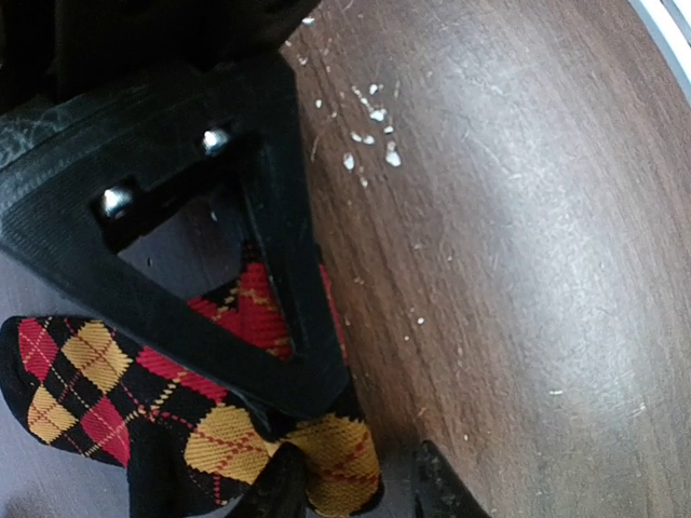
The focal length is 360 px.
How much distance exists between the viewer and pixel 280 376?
0.242 ft

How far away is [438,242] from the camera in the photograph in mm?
100

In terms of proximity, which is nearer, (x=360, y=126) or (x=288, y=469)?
(x=288, y=469)

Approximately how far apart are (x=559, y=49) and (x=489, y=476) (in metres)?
0.138

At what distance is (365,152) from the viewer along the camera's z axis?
0.103 meters

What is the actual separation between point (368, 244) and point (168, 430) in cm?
9.8

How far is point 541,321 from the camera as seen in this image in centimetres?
9.4

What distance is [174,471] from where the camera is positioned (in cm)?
11.3

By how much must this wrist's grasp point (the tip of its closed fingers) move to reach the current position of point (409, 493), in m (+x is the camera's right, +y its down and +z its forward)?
(0.017, 0.022, 0.012)

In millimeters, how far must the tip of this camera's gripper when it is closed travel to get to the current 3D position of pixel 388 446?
16

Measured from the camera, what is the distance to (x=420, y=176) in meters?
0.100

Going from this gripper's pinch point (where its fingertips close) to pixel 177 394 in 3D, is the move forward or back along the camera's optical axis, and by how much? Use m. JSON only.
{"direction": "forward", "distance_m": 0.018}

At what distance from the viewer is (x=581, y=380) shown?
0.300 feet

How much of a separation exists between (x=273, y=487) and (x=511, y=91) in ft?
0.399

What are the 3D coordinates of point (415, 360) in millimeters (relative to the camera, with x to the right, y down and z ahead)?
(18, 26, 103)

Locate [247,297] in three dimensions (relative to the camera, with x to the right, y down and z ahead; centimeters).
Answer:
(-2.4, 0.6, 8.1)

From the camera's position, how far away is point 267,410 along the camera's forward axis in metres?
0.078

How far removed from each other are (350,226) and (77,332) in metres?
0.132

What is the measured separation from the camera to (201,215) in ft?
0.382

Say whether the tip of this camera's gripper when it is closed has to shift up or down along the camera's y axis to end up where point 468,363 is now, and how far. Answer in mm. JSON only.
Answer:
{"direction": "up", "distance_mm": 26}

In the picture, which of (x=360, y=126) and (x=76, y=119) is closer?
(x=76, y=119)

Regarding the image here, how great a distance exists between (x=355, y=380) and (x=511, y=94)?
3.87 inches

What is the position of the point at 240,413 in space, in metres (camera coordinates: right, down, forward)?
(-0.037, 0.047, 0.108)

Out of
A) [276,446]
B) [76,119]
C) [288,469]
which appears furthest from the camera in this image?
[276,446]

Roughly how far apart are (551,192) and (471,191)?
0.078 feet

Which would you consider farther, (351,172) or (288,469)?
(351,172)

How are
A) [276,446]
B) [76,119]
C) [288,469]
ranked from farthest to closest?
1. [276,446]
2. [288,469]
3. [76,119]
